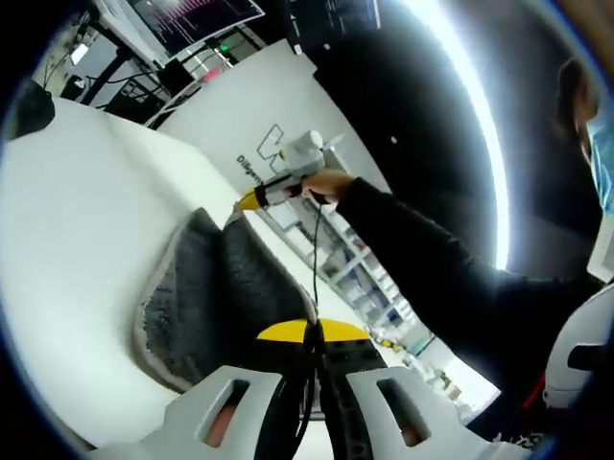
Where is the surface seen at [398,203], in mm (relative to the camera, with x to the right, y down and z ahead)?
(155, -45, 333)

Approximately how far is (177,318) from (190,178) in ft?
1.444

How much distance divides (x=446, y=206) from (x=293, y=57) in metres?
3.286

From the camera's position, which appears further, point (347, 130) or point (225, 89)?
point (347, 130)

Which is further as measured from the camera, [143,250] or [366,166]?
[366,166]

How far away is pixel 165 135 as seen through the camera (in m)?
0.498

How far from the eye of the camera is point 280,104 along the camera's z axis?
246.1cm

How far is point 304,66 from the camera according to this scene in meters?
2.309

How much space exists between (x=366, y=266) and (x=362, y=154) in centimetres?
182.9

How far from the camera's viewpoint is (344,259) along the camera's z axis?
3.587 meters

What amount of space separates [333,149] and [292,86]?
4.021 feet

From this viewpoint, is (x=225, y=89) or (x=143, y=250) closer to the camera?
(x=143, y=250)

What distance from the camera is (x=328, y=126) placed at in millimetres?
2822

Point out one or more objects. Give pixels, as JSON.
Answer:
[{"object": "dark towel", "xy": [216, 292]}, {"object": "white table", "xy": [77, 240]}]

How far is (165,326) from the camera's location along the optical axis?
101 mm

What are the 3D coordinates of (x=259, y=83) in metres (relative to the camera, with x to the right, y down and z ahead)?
(-0.700, -2.004, 2.215)

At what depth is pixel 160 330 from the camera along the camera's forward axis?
95mm

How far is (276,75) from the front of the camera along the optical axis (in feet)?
7.351
